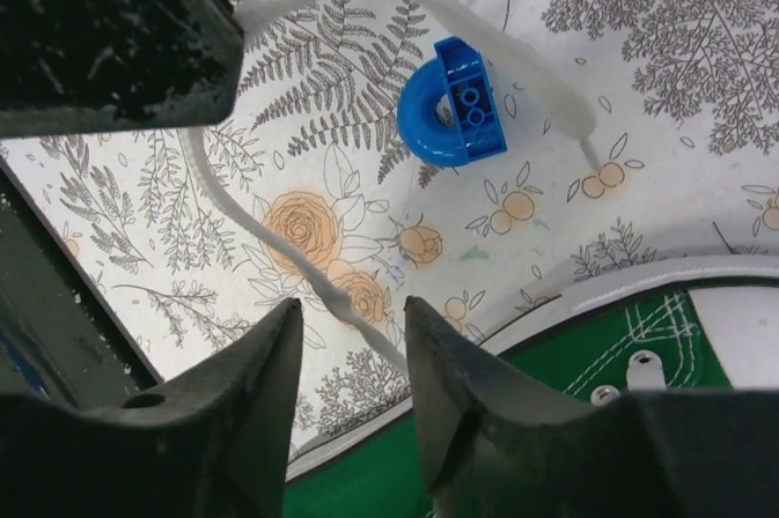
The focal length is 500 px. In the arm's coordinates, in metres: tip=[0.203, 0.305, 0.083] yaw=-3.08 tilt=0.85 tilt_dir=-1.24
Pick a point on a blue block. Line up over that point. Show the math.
Blue block: pixel (450, 75)
Going straight down, the gripper lands at: (405, 275)
Gap right in the image ≈ 0.021 m
Gap up in the image ≈ 0.082 m
Image right, in the arm's axes = (cos(yaw), sin(yaw)) = (cos(-3.08), sin(-3.08)) = (-0.998, -0.062)
Image up, in the arm's axes = (-sin(yaw), cos(yaw)) = (0.062, -0.998)
Move = gap right * image right + gap up * image up = 0.021 * (-0.998, -0.062) + 0.082 * (0.062, -0.998) = (-0.016, -0.083) m
Target = tip + move = (0.203, 0.305) + (-0.016, -0.083) = (0.187, 0.222) m
Distance to move = sqrt((-0.016)^2 + (-0.083)^2) = 0.085 m
Lined up before the move (within 0.02 m)? 0.085 >= 0.02, so no
